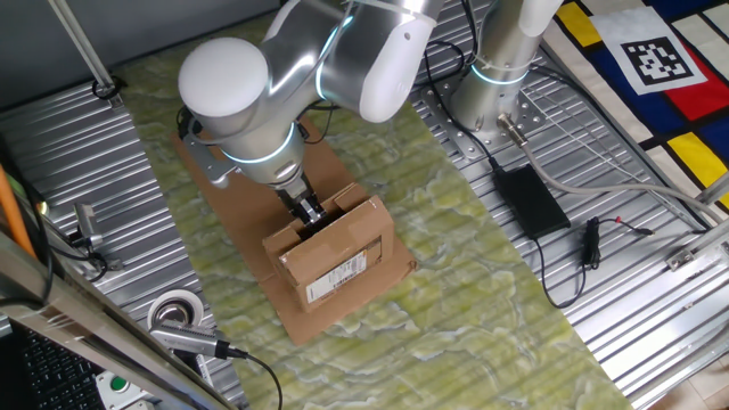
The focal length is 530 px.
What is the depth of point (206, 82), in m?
0.504
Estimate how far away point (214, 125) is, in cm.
56.3
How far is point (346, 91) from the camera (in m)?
0.574
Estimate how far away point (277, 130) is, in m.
0.615
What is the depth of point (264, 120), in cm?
58.2
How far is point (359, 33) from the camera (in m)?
0.560
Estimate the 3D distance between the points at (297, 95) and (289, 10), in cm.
9.2
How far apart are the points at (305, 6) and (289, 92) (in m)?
0.100
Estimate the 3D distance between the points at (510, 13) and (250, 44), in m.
0.584
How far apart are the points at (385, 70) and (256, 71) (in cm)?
13.2
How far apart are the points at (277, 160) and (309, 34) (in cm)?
16.6
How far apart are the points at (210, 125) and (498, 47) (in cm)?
64.2
